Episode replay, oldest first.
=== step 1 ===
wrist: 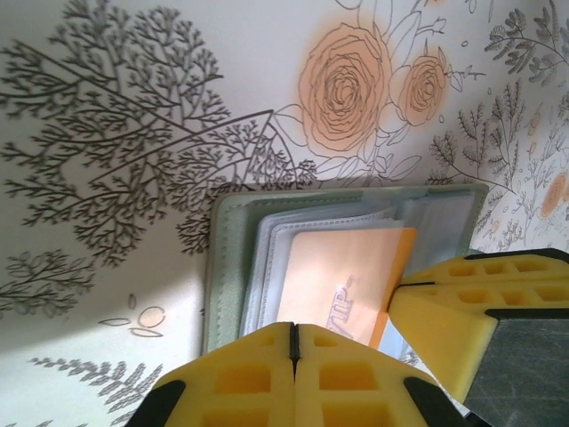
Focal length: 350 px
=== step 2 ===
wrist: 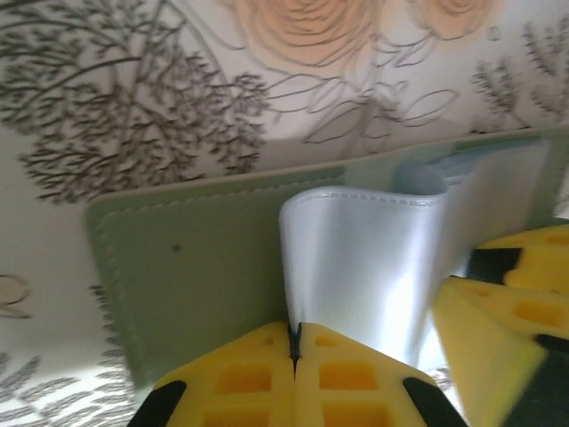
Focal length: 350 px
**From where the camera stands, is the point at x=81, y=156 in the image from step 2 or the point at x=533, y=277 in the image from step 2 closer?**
the point at x=81, y=156 in the image from step 2

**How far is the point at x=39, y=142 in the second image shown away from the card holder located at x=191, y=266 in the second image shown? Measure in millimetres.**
about 39 mm

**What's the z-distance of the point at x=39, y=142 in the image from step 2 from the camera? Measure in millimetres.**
about 62 mm

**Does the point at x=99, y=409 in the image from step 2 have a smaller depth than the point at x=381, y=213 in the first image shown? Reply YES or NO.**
YES

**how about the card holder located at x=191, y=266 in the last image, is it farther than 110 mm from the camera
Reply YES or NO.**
NO

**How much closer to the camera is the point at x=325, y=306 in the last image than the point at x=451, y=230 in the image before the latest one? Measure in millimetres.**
86 mm

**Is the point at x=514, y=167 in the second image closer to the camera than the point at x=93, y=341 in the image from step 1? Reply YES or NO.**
NO

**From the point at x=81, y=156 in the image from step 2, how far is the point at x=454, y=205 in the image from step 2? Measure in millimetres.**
about 101 mm

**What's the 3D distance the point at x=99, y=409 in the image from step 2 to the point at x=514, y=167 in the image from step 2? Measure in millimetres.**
about 147 mm

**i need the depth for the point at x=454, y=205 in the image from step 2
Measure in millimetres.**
about 108 mm

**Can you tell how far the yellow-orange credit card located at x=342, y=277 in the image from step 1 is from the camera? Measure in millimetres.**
about 124 mm

